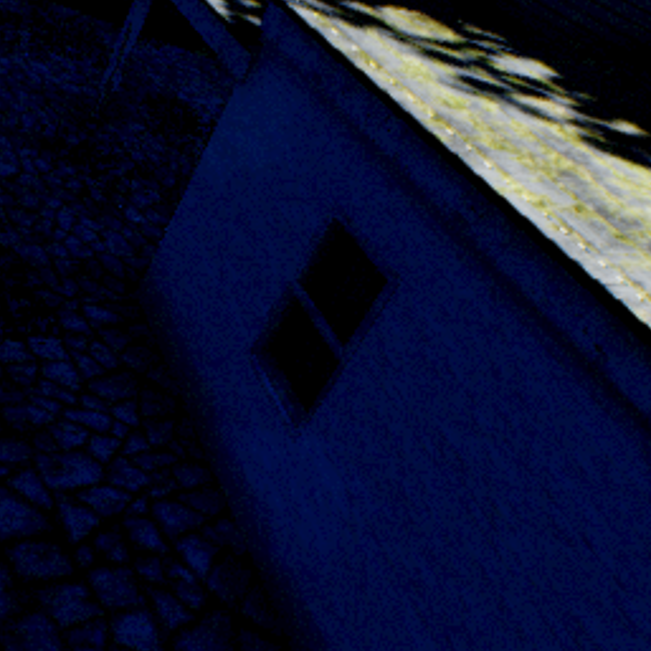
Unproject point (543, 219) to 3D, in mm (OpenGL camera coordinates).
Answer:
(1195, 610, -4652)

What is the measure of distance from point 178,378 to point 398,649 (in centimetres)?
346

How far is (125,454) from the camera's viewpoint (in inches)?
260

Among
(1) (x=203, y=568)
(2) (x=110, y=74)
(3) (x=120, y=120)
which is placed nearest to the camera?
(1) (x=203, y=568)

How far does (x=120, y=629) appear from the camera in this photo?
17.4 ft

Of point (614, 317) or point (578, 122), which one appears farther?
point (578, 122)

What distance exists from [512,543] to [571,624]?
0.49 m

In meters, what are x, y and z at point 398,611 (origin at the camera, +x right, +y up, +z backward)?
(0.42, -1.76, -5.21)

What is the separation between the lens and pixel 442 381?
5.15 meters

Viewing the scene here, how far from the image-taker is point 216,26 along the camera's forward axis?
784 centimetres

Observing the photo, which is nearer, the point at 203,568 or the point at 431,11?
the point at 203,568

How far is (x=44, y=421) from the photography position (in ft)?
21.0

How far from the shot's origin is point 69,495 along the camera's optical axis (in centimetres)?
596

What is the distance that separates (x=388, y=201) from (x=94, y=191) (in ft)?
18.2

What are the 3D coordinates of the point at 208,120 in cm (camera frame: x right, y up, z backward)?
(-218, 377, -1446)

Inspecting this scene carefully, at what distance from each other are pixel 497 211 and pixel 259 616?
3376 mm

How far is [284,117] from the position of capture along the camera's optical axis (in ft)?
22.4

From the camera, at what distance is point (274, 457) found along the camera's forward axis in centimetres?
637

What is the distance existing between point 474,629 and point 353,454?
4.58 feet

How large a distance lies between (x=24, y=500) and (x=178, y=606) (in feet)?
4.37

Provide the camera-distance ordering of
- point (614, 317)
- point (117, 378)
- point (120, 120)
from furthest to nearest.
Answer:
point (120, 120)
point (117, 378)
point (614, 317)

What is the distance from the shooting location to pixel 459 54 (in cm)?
708

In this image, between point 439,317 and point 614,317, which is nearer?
point 614,317
